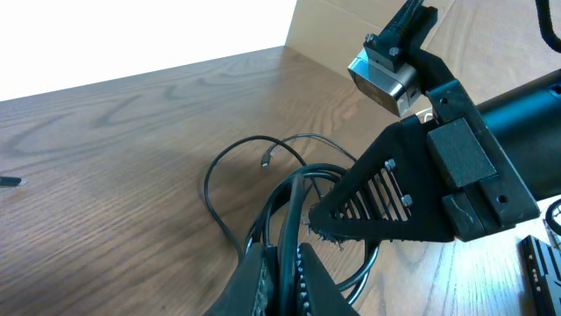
Between the surface at [445, 32] and the surface at [42, 89], which is at greater depth?
The surface at [445, 32].
Between the surface at [363, 202] and the surface at [519, 226], which is at greater depth?
The surface at [519, 226].
Between the surface at [24, 210] and the surface at [148, 133], which is at greater depth?
The surface at [148, 133].
Depth estimate for the surface at [120, 208], please. [cm]
31.3 cm.
